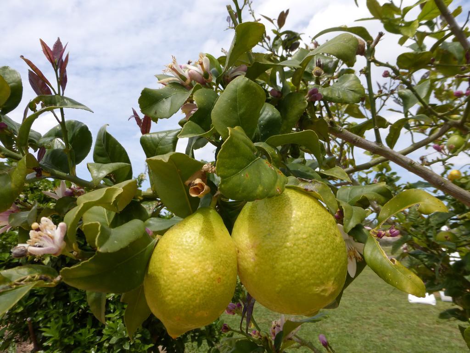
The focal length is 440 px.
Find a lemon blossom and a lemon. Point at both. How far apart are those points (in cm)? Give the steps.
Lemon blossom: at (352, 251), depth: about 33.6 cm
Lemon: at (192, 273), depth: about 27.4 cm
Difference across the image: about 11.5 cm
Depth difference = 33.6 - 27.4 = 6.2 cm
Straight-line distance = sqrt(difference across the image^2 + depth difference^2) = sqrt(11.5^2 + 6.2^2) = 13.1 cm
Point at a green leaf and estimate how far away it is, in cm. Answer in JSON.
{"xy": [112, 269], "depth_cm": 27.5}
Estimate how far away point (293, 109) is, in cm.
39.0
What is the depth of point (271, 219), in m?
0.288
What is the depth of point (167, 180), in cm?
31.6
